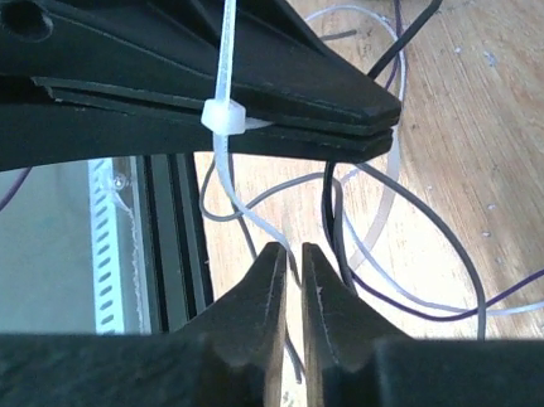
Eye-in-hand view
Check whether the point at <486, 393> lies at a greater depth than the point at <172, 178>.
No.
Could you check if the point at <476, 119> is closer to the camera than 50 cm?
Yes.
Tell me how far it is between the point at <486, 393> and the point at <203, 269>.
29.1 cm.
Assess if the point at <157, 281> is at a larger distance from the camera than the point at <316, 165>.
Yes.
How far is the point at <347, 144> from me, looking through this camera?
11.1 cm.
